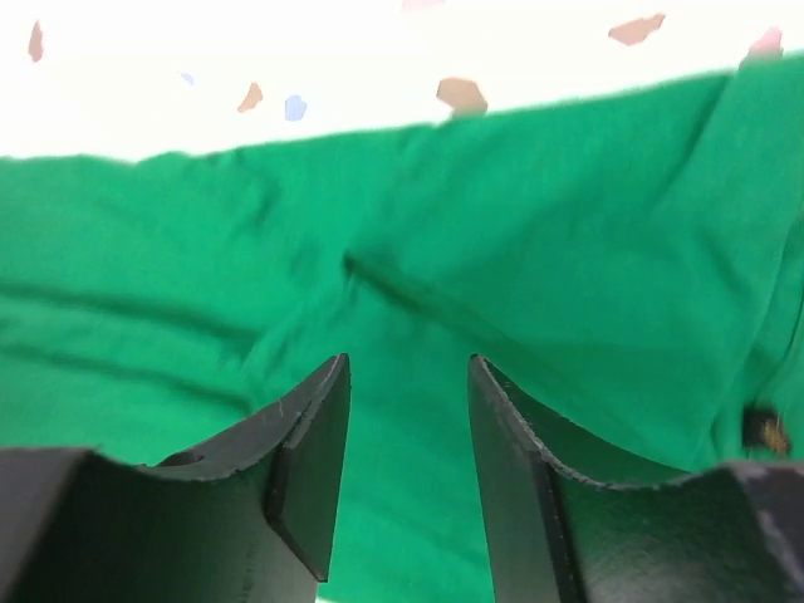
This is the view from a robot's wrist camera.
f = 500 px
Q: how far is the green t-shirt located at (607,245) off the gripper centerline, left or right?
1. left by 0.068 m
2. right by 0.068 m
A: 2. right by 0.068 m
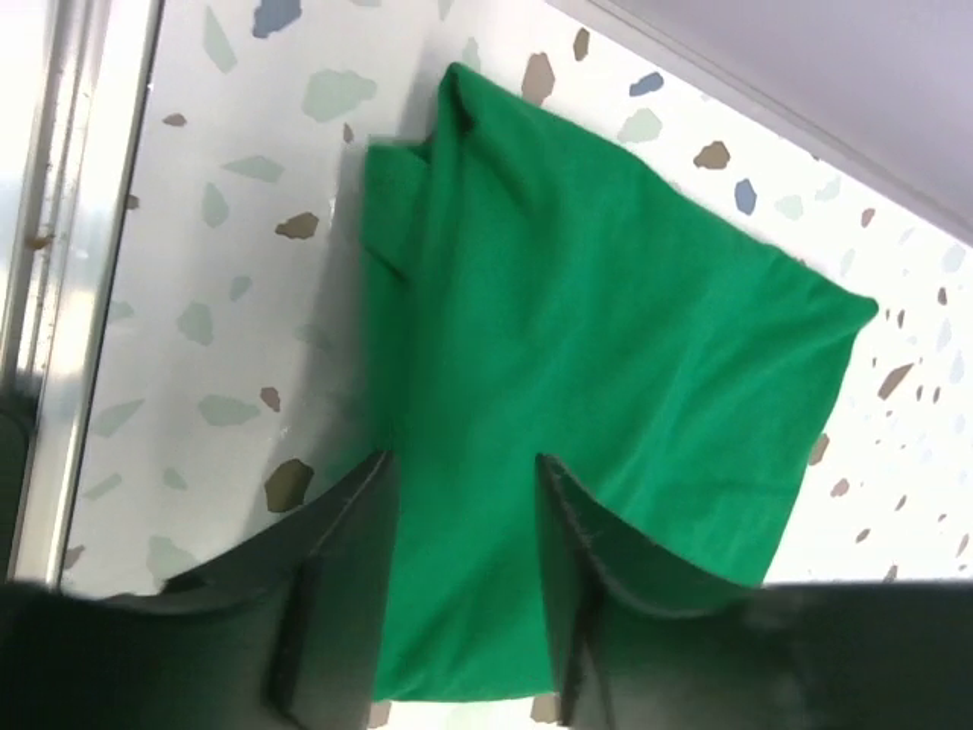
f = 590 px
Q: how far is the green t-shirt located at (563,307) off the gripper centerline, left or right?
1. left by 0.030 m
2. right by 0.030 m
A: 2. right by 0.030 m
